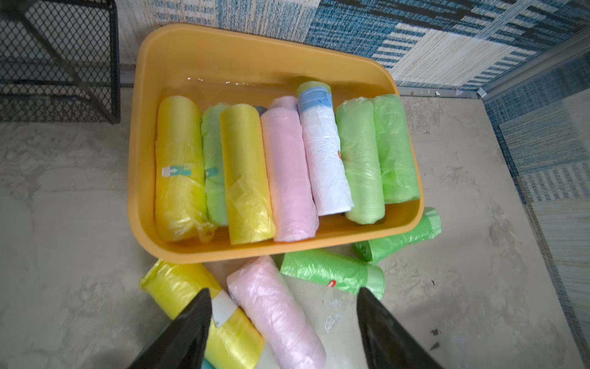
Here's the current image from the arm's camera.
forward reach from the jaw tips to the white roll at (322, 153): 6.2 in.
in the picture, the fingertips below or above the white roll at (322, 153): Below.
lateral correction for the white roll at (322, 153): Right.
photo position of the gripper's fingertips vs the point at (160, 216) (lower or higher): Lower.
